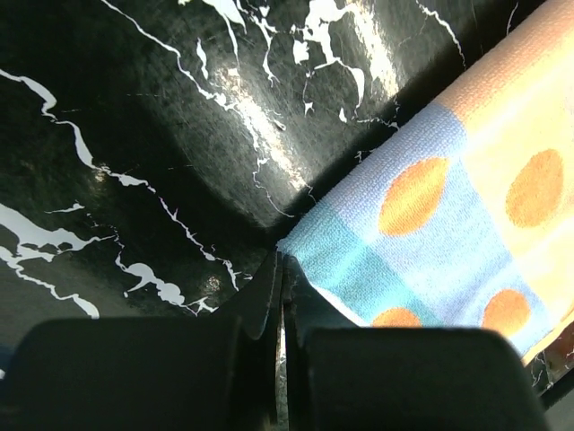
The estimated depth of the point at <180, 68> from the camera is 11.6 cm.
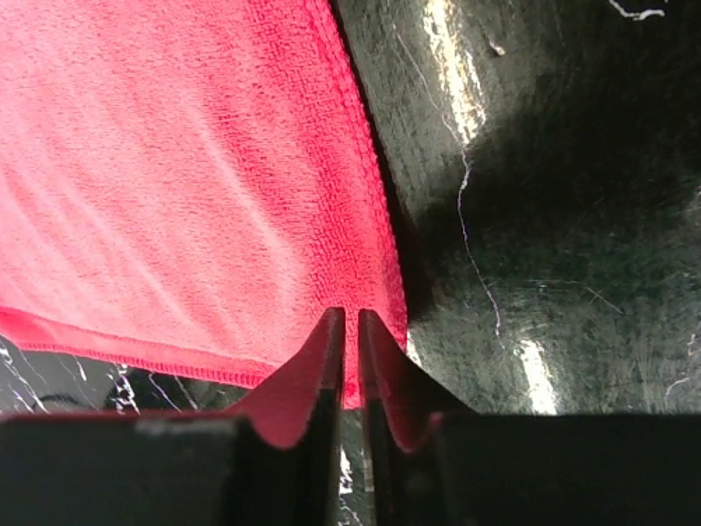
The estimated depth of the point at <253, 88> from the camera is 13.5 cm.
